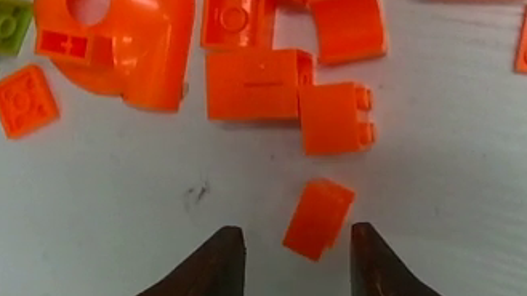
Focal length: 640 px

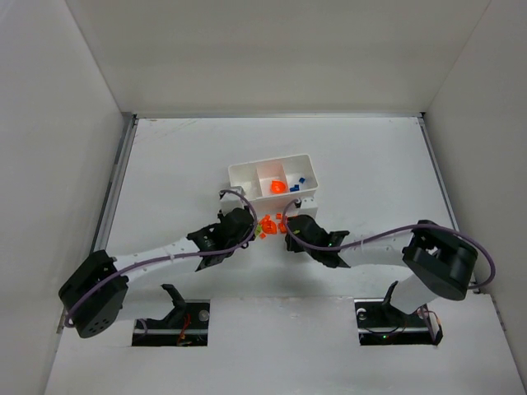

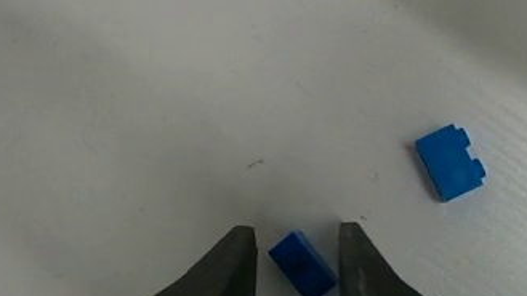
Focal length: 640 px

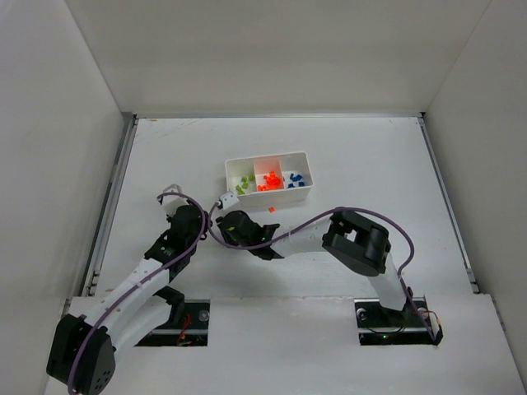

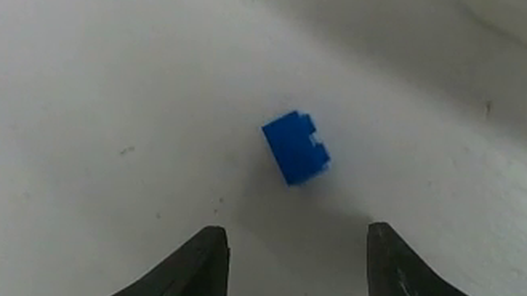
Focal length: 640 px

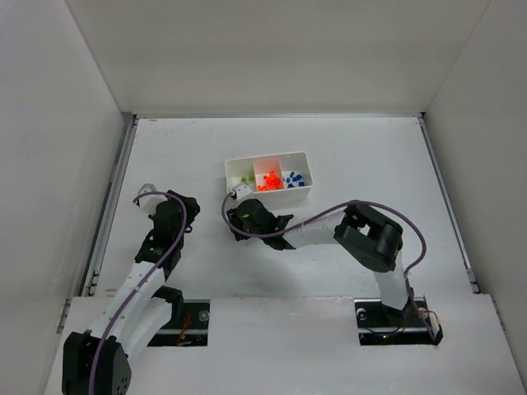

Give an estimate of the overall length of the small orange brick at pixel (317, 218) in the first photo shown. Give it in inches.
0.7 in.
